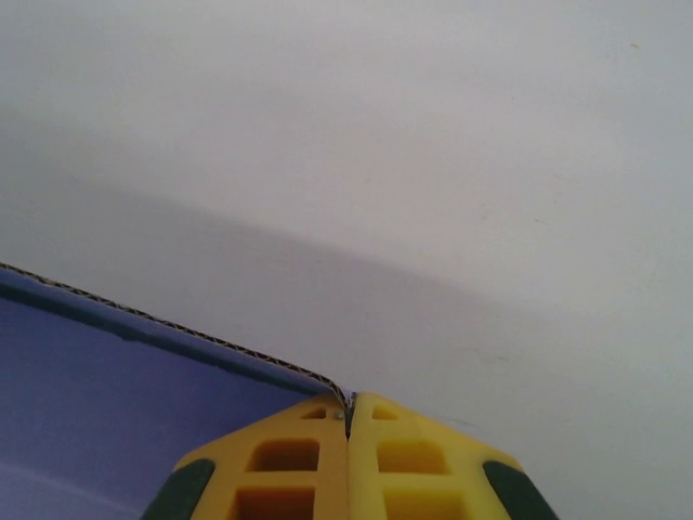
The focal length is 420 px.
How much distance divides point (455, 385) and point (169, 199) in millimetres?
171

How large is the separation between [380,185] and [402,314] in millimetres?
73

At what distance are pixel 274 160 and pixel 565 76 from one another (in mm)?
195

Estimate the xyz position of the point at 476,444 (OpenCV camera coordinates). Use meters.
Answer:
(0.021, 0.030, 0.069)

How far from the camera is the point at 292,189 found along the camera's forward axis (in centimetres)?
22.9

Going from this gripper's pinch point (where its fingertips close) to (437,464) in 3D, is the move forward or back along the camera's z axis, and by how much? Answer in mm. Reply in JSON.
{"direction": "back", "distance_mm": 24}

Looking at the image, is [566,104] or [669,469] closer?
[669,469]

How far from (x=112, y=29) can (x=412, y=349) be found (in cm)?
27.1

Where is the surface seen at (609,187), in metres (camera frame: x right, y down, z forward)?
(0.148, -0.041, 0.238)

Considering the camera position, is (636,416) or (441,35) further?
(441,35)

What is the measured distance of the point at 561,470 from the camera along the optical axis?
180mm

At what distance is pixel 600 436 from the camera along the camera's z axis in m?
0.19

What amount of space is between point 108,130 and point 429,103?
0.614 ft

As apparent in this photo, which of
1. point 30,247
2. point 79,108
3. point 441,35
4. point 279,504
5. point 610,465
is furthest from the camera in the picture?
point 441,35

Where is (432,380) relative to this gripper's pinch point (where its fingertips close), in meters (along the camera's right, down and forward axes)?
(0.037, 0.020, 0.099)

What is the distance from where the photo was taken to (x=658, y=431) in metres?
0.19

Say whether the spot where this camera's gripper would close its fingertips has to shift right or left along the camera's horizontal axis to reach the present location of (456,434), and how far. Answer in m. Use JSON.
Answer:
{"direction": "right", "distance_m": 0.018}

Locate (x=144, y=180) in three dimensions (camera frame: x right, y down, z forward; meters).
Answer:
(-0.110, -0.043, 0.227)

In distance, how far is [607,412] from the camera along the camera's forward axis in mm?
190

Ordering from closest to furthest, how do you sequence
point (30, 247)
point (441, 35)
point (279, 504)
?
1. point (279, 504)
2. point (30, 247)
3. point (441, 35)

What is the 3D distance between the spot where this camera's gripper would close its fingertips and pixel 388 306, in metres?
0.11

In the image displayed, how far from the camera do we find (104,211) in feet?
0.72

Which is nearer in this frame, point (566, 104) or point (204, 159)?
point (204, 159)

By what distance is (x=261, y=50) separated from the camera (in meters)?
0.27

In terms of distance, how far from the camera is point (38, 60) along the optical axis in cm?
25.6

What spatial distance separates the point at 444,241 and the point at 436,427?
154 millimetres

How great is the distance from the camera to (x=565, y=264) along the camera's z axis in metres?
0.22
